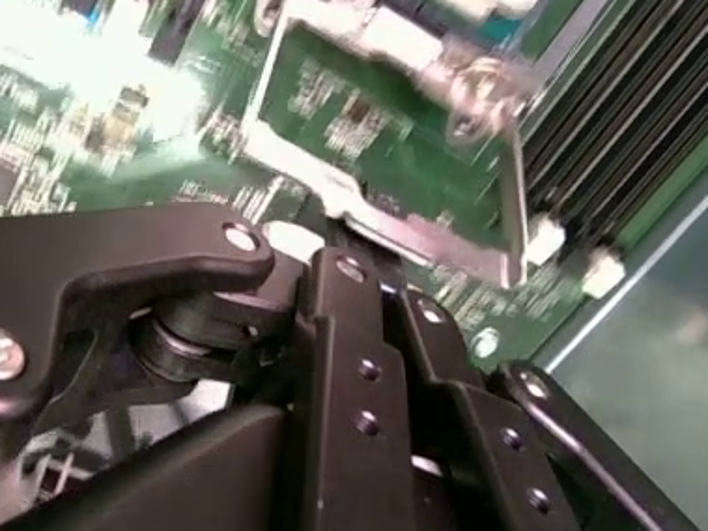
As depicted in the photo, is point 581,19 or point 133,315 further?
point 581,19

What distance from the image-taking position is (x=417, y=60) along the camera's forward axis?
17.9cm

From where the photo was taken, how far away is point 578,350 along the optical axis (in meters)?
0.222

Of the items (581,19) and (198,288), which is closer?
(198,288)

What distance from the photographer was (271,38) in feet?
0.582

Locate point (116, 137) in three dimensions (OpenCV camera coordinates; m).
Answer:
(-0.061, -0.033, 0.186)

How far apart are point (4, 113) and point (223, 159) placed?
0.057 m

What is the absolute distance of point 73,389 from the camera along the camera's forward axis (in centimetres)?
9.3

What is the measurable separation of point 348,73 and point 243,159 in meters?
0.035

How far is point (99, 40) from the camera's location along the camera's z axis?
0.571 ft

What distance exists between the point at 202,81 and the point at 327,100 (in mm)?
31

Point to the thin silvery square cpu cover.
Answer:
[410,225]

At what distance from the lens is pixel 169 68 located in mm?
179

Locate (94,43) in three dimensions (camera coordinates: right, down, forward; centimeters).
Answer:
(-6.3, -5.4, 17.4)

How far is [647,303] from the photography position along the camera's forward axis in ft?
0.676

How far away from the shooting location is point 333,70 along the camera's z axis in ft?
0.600

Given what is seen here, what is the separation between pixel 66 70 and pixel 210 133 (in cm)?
3.8

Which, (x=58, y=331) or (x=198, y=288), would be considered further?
(x=198, y=288)
